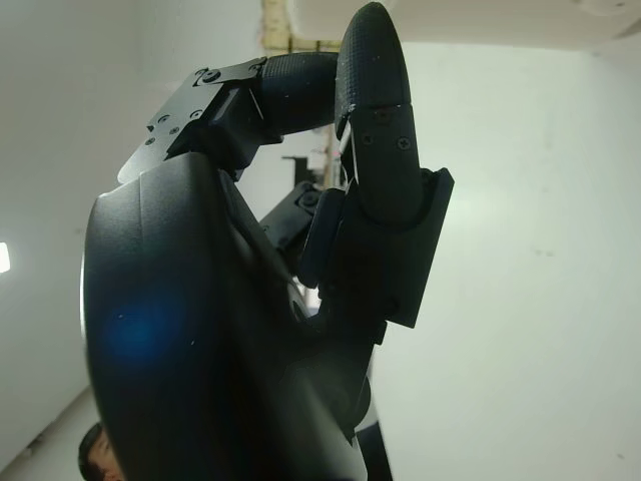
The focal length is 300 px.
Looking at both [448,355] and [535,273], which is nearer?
[535,273]

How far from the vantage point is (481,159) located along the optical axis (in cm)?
27.6

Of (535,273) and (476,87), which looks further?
(476,87)

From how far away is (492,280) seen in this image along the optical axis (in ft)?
0.84

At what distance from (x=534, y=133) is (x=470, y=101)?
110mm

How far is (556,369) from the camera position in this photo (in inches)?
7.29

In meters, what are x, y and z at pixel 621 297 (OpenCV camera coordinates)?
(0.155, 0.032, 0.145)

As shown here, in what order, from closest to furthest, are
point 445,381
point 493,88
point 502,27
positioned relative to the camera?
point 502,27 < point 493,88 < point 445,381

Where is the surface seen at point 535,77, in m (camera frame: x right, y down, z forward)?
(0.156, -0.108, 0.205)

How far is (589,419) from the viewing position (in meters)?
0.16

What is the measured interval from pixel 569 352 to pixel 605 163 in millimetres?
110

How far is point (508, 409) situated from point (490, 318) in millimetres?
70

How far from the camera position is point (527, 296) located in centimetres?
21.2

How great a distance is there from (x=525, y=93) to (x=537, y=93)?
0.01 metres

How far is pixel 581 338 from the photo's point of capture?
167 millimetres

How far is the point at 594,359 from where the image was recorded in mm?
159

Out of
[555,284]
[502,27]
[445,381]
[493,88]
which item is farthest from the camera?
[445,381]

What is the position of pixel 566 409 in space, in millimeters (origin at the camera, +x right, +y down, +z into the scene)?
(154, 107, 176)

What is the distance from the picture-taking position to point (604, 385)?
0.500 ft

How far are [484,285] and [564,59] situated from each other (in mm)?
177

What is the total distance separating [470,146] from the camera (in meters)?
0.30

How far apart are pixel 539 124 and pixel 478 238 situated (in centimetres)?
11.1

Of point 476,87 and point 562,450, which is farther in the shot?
point 476,87
